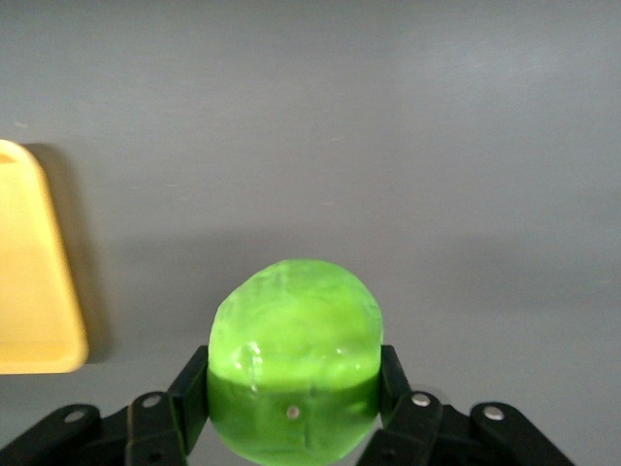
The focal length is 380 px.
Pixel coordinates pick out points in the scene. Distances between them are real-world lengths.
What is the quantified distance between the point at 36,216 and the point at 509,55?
509mm

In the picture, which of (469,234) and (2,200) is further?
(2,200)

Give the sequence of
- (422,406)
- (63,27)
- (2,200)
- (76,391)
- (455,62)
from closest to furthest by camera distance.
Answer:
1. (422,406)
2. (455,62)
3. (63,27)
4. (2,200)
5. (76,391)

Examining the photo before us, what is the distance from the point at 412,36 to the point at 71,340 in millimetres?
476

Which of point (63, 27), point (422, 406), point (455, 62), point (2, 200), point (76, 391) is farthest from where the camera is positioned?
point (76, 391)

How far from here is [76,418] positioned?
104mm

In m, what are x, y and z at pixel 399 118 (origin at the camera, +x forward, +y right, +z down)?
(0.355, 0.082, -0.110)

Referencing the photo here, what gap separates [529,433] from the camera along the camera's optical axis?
9.5cm

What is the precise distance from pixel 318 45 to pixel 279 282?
0.284 meters

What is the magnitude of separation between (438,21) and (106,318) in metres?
0.470

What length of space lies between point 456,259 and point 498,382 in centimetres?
15.4

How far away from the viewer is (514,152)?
354 millimetres

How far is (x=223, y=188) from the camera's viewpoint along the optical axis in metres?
0.387

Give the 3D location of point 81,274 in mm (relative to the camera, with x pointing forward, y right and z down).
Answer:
(427, -265, 46)

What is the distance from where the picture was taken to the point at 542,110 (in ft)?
1.123

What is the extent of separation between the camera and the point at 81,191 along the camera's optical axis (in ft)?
1.318

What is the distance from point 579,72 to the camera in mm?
332

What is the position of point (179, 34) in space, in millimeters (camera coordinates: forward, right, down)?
(353, -126, -190)

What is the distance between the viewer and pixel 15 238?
42.1 cm

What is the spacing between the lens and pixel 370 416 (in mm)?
132

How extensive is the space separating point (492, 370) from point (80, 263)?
0.478 metres

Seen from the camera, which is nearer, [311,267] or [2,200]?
[311,267]

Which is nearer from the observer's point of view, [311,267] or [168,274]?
[311,267]
